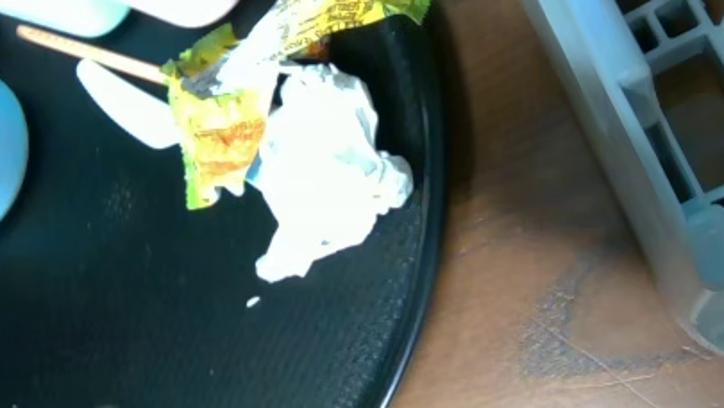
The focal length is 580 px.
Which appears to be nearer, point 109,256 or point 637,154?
point 637,154

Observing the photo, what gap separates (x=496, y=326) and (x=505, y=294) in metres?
0.013

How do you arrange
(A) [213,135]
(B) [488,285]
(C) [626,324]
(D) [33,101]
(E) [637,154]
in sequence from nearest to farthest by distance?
(E) [637,154] < (C) [626,324] < (B) [488,285] < (A) [213,135] < (D) [33,101]

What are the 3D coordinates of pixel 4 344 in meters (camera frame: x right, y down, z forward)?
(-0.192, 0.077, 0.331)

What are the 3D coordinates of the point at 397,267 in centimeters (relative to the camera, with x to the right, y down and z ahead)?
(1.4, 2.5, 22.4)

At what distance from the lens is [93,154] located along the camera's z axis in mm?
319

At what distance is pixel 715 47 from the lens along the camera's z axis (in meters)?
0.178

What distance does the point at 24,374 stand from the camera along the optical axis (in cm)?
32.0

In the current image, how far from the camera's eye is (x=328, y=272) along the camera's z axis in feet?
0.790

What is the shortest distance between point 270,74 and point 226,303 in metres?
0.105

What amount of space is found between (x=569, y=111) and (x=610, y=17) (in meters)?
0.099

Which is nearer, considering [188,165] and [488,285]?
[488,285]

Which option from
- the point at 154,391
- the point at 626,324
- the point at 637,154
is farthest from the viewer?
the point at 154,391

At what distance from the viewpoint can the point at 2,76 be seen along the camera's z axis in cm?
36.2

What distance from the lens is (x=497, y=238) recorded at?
0.216m

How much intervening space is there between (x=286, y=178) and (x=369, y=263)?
46 mm

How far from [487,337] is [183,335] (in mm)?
143

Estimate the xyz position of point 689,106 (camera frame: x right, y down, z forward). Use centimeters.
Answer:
(11.3, -3.4, 19.1)

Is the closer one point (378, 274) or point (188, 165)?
point (378, 274)

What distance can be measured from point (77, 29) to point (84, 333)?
0.153 m

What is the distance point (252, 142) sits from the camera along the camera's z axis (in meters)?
0.233

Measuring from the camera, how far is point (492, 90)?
226 millimetres

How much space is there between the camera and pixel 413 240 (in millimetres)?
219
